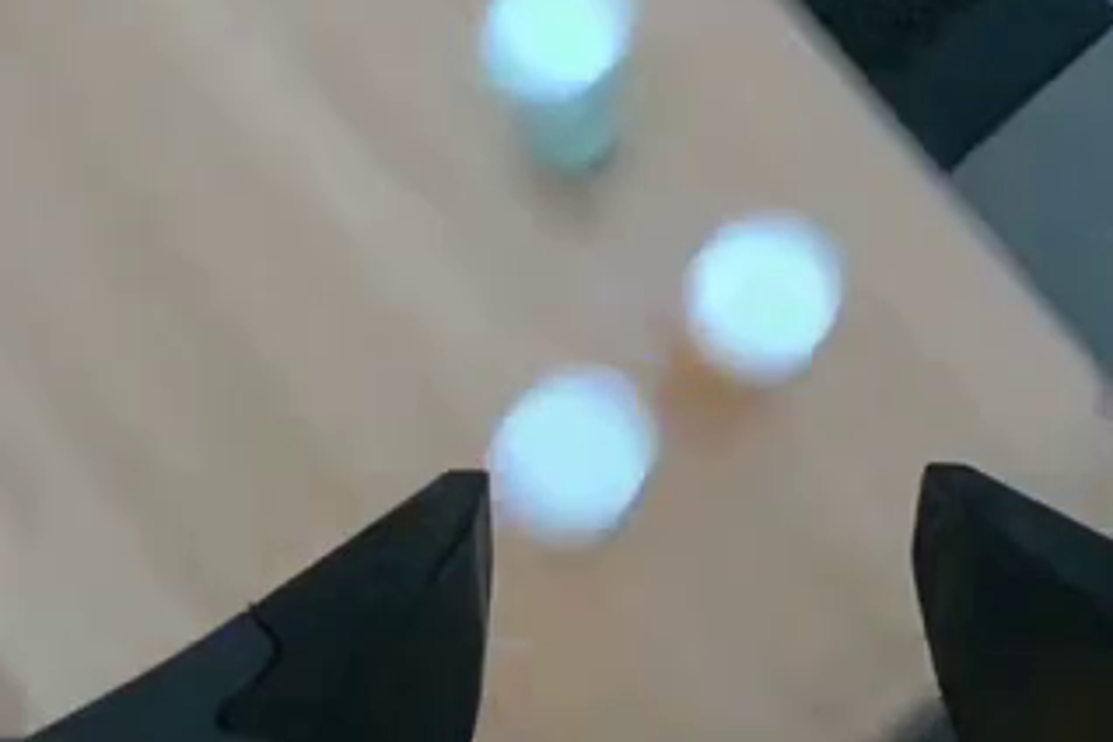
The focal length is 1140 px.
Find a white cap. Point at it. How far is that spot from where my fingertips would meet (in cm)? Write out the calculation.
Where the fingertips would meet: at (714, 516), depth ≈ 10.9 cm
White cap: at (575, 435), depth ≈ 19.6 cm
Forward = object depth − fingertip depth = 19.6 − 10.9 = 8.7 cm
Right of the fingertips ≈ -1.5 cm
Down from the fingertips ≈ 0.1 cm
Total distance = √(forward² + right² + down²) = √(8.7² + (-1.5)² + 0.1²) = 8.8 cm
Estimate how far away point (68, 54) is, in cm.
27.2
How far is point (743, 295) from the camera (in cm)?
20.0
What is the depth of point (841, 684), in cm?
24.9
